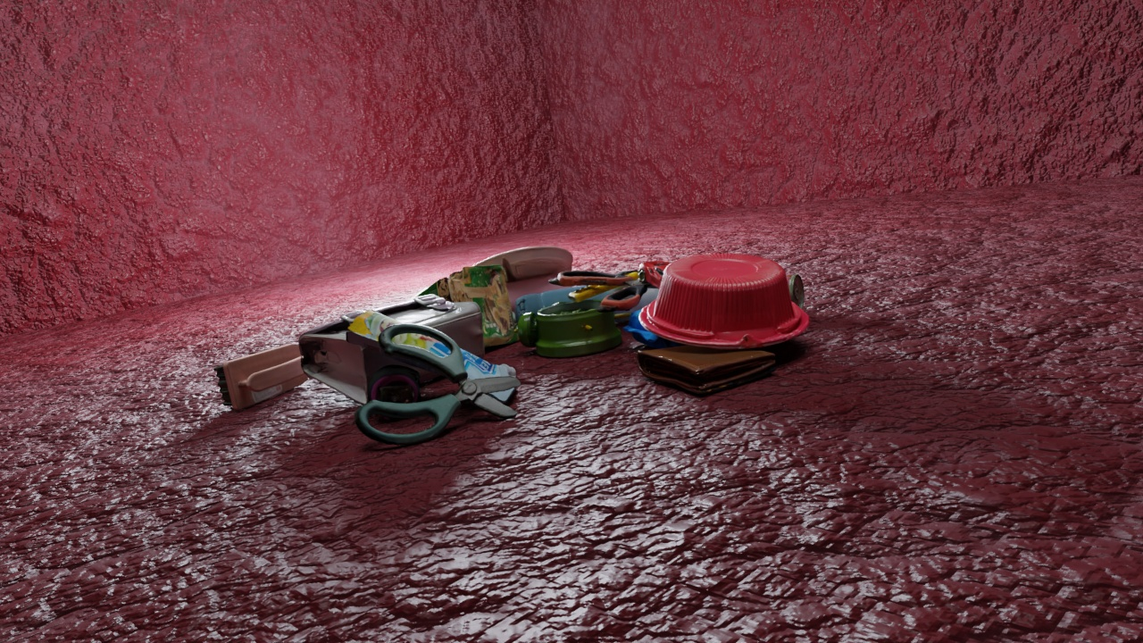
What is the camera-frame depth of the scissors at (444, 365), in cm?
83.8
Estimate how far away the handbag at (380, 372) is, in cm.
105.4
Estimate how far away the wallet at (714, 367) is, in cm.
87.0
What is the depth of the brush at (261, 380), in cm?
107.9
